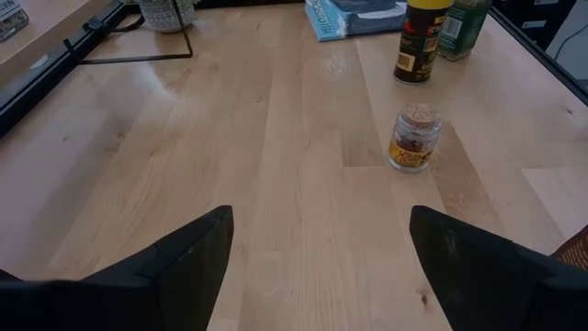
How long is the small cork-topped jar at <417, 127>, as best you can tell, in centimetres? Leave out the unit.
6.4
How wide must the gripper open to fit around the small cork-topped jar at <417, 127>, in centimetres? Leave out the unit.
3.7
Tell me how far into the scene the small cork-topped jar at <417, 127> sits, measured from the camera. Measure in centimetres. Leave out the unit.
25.6
